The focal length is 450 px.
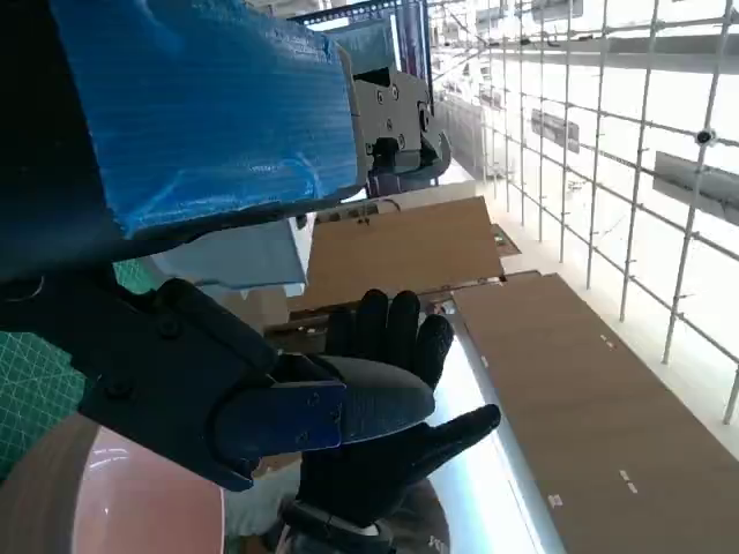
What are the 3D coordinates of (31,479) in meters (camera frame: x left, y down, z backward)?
(0.187, 0.111, -0.249)

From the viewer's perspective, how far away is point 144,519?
36.4cm

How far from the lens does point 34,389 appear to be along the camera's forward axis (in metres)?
0.333

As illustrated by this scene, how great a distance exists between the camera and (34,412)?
32.9 centimetres

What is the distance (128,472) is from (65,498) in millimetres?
134

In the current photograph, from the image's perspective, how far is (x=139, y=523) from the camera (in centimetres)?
36.1

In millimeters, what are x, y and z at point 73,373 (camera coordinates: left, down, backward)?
(250, 79, -380)

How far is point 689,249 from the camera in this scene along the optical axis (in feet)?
9.417

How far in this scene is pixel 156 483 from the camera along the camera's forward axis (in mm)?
373

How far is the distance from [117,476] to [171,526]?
66 millimetres

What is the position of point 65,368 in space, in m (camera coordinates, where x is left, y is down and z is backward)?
(0.251, 0.074, -0.371)

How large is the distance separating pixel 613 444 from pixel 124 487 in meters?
2.165

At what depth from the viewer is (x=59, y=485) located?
238 mm

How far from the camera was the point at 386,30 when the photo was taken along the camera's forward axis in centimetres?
116.0

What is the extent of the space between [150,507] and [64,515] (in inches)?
6.36

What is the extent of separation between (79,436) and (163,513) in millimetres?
149

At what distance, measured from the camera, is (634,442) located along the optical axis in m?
1.992

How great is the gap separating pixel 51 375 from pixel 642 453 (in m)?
2.248
